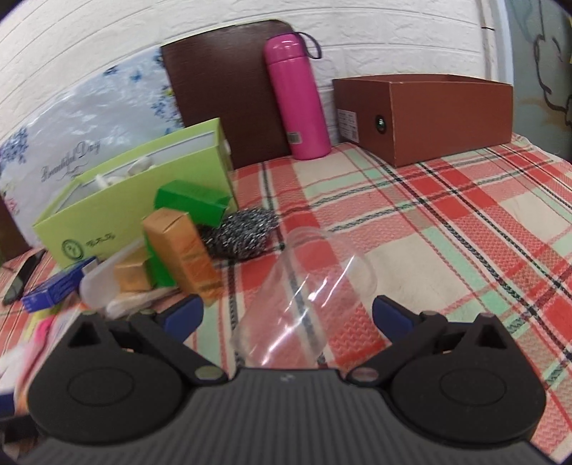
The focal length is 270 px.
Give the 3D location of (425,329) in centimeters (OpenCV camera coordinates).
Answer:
(4.5, 3.1, 7.4)

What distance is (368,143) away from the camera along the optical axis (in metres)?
0.358

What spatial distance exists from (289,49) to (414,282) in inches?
12.94

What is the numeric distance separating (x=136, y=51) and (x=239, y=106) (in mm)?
213

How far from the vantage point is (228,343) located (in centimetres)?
17.0

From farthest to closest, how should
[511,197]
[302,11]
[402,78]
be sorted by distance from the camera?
[402,78], [302,11], [511,197]

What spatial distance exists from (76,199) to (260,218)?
1.124 ft

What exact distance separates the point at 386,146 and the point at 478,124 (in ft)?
0.550

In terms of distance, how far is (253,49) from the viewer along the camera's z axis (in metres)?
0.338

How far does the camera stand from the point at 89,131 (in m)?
0.338

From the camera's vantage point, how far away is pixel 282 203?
30.0cm

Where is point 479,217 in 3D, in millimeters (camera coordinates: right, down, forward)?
(194, -16, 217)

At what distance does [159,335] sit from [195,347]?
11.6cm

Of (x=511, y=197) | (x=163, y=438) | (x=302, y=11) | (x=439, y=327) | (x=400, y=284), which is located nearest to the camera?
(x=163, y=438)

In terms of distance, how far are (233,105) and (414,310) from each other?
377 millimetres

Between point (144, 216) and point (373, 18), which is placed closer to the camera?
point (144, 216)

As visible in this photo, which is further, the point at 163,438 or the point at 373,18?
the point at 373,18

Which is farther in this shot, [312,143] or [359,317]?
[312,143]

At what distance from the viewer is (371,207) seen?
26.1 cm

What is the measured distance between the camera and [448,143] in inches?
12.01

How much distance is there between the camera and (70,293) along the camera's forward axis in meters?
0.212

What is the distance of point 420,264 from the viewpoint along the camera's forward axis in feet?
0.627

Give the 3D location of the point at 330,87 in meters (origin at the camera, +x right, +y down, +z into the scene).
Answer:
(0.075, -0.255, 0.412)
